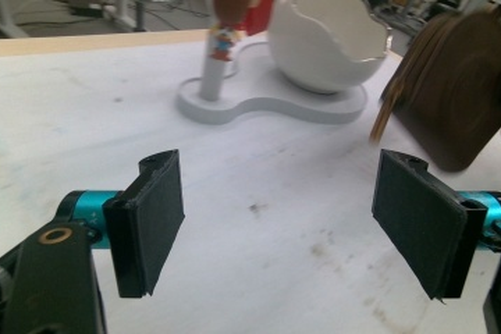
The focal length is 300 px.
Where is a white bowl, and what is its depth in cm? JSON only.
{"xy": [329, 39], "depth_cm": 28.0}
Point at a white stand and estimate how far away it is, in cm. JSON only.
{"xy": [256, 88], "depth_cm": 31.7}
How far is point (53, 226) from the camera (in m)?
0.068
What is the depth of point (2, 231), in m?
0.159
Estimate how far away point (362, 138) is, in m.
0.329
